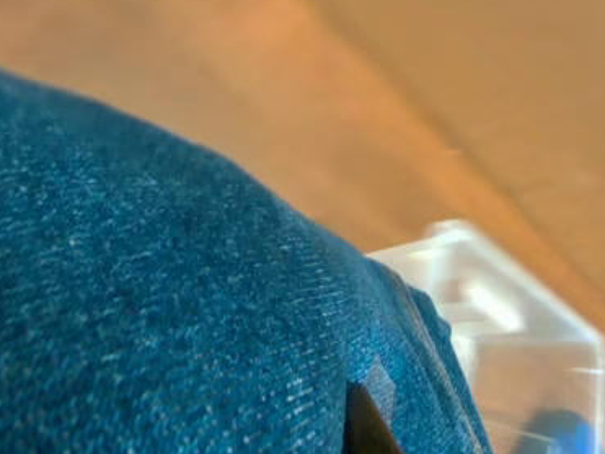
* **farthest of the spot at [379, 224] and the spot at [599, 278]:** the spot at [599, 278]
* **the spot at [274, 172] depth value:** 43.0 cm
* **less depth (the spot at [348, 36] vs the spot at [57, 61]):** the spot at [57, 61]
